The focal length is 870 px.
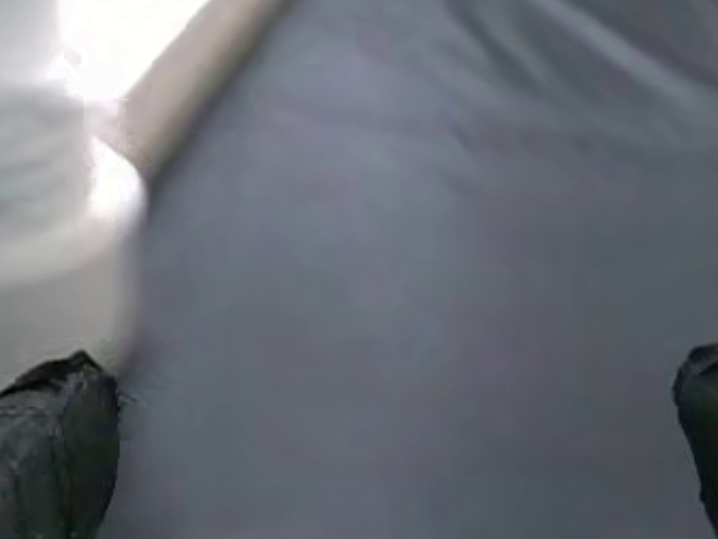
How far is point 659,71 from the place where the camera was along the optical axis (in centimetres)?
32.8

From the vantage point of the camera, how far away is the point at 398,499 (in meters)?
0.15

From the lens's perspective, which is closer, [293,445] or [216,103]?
[293,445]

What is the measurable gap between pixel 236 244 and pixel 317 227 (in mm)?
22

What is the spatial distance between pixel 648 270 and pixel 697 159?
2.78 inches

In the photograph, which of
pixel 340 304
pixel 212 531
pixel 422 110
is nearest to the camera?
pixel 212 531

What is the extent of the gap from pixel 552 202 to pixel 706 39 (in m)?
0.16

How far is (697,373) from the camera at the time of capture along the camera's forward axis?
96 millimetres

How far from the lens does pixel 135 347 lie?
0.569 feet

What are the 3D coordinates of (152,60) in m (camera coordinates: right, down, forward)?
(-0.055, -0.055, 0.231)

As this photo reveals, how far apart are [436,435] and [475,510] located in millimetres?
18

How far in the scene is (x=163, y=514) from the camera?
0.468 feet

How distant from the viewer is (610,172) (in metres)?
0.27

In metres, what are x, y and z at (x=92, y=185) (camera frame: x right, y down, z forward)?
(-0.045, -0.014, 0.146)

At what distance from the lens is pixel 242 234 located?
211mm

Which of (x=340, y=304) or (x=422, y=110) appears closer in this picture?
(x=340, y=304)

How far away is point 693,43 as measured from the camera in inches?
13.85

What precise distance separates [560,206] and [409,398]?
0.309 feet

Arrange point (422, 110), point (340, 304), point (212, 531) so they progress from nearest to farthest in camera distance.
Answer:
1. point (212, 531)
2. point (340, 304)
3. point (422, 110)

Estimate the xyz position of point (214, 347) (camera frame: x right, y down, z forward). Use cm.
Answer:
(-3.0, 1.6, 17.8)

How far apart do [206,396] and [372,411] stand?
3.3 cm

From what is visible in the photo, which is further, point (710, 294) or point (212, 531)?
point (710, 294)

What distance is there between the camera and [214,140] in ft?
0.80
